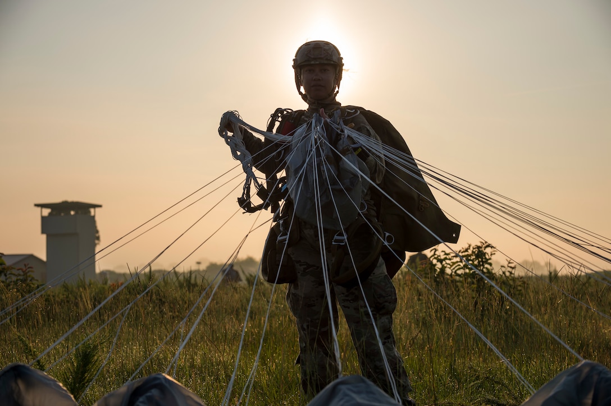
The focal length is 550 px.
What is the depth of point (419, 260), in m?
7.430
